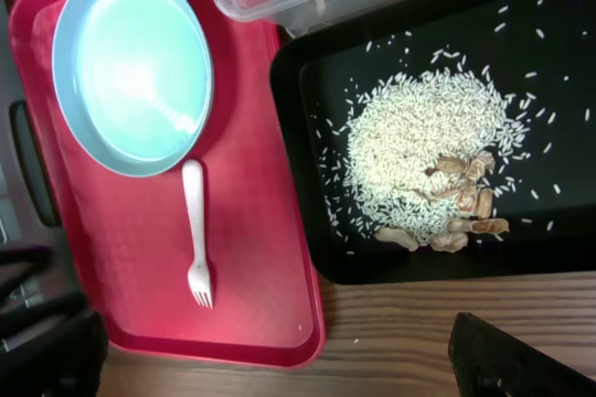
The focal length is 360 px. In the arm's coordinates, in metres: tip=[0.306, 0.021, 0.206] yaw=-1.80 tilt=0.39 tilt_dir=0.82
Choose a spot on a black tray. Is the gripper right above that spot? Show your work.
Black tray: at (586, 243)
Spot straight below the gripper: (367, 182)
Error right in the picture ≈ 0.148 m
Error up in the picture ≈ -0.029 m
Picture right, in the arm's axes = (cos(yaw), sin(yaw)) = (cos(-1.80), sin(-1.80)) = (-0.227, -0.974)
Picture up, in the arm's axes = (-sin(yaw), cos(yaw)) = (0.974, -0.227)
Move = error right × picture right + error up × picture up = 0.148 × (-0.227, -0.974) + (-0.029) × (0.974, -0.227) = (-0.062, -0.138) m
New position = tip + move = (0.306, 0.021) + (-0.062, -0.138) = (0.244, -0.117) m
Length of the move = √((-0.062)² + (-0.138)²) = 0.151 m
Lined up (within 0.02 m)? 0.151 ≥ 0.02, so no
